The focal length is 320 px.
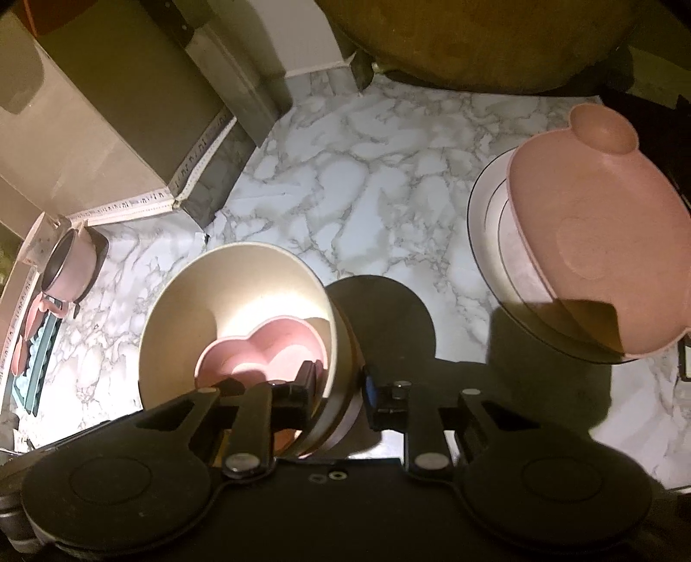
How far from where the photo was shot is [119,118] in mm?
229

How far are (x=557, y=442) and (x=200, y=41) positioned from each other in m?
0.460

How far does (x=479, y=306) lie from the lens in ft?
0.740

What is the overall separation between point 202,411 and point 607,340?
22.1 centimetres

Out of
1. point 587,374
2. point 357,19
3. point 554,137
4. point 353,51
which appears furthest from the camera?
point 353,51

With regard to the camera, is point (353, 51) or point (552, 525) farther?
point (353, 51)

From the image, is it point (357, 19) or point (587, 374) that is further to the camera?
point (357, 19)

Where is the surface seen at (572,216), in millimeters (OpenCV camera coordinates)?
(186, -63, 203)

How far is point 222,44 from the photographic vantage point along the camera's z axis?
0.303 meters

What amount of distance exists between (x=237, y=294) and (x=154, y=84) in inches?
11.33

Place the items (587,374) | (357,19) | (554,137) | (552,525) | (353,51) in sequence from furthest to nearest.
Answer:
(353,51), (357,19), (554,137), (587,374), (552,525)

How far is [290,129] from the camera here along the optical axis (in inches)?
16.03

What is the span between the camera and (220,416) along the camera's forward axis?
8.3 centimetres

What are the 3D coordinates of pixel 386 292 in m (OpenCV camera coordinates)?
(0.036, -0.002, 0.255)

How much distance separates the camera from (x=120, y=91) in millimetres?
218

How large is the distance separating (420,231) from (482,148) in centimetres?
12.8

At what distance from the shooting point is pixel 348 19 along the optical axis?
27.5cm

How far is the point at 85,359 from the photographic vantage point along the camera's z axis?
1.166ft

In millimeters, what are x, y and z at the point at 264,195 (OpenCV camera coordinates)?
(-89, -117, 357)

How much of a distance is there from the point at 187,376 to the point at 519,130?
0.385 metres

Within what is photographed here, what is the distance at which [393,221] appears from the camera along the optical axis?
0.283 meters

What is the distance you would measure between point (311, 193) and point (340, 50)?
22.1 cm

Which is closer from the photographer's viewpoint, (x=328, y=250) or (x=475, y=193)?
(x=475, y=193)
